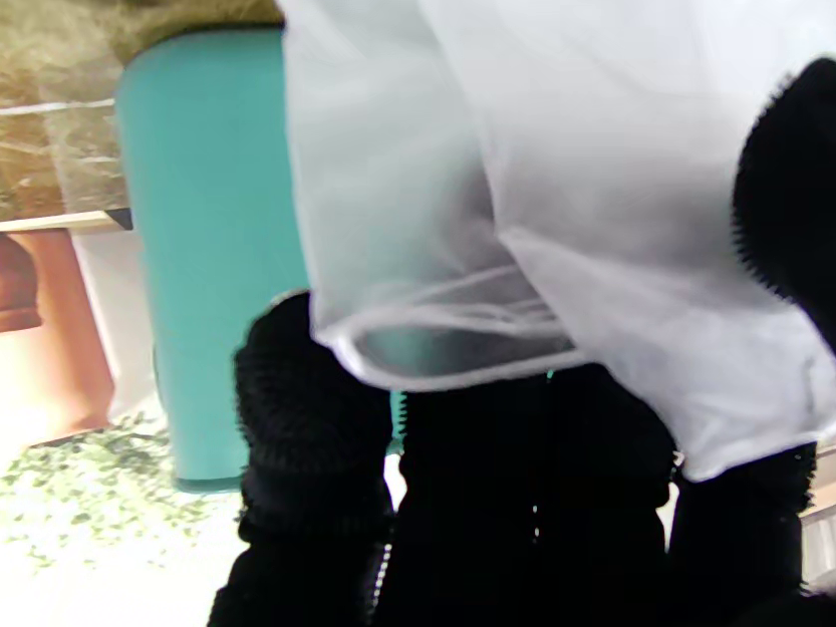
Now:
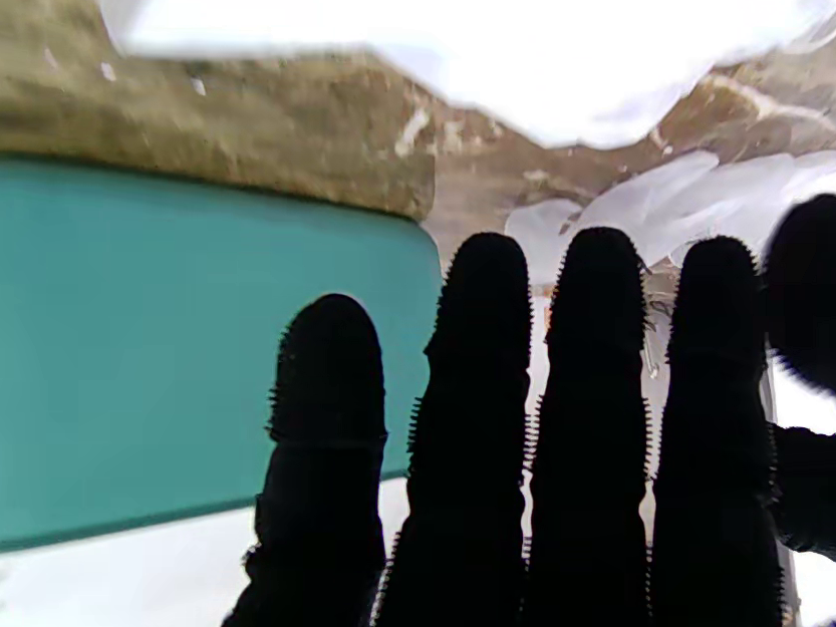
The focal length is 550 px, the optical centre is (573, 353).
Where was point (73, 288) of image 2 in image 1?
[285, 183]
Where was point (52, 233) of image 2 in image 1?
[250, 119]
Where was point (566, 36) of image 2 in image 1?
out of view
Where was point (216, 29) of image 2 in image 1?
out of view
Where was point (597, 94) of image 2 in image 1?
out of view
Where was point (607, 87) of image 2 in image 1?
out of view
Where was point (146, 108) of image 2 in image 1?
out of view
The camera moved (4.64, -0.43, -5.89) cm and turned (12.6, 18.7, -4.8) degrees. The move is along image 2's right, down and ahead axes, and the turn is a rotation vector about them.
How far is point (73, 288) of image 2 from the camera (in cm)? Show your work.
Match in image 1: (285, 183)
Lens distortion: small
With the camera's turn undone = (285, 183) rotated by (-12.6, -18.7, 4.8) degrees = (40, 246)
Disparity in y = 246 - 288 = -42 px
Pixels from centre = 246 - 353 = -107 px
Depth = (focal length * move down - pixels from centre * move ahead) / disparity = (550 * (-0.43) - (-107) * (-5.89)) / (-42) = (-236.5 - 630.23) / (-42) = -866.73 / (-42) = 20.6 cm
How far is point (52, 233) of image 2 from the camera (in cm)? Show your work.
Match in image 1: (250, 119)
Lens distortion: too large to triangulate
Depth: about 20.9 cm
